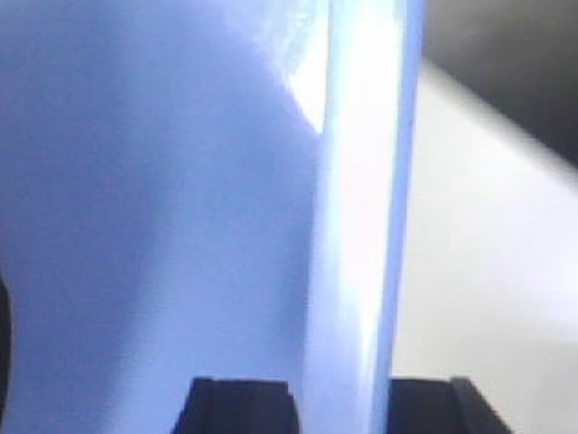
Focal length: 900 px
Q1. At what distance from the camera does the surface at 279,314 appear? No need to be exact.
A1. Around 7 inches

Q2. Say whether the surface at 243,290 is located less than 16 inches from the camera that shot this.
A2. Yes

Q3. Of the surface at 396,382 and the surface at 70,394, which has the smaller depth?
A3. The surface at 396,382

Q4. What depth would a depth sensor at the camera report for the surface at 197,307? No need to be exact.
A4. Around 7 inches

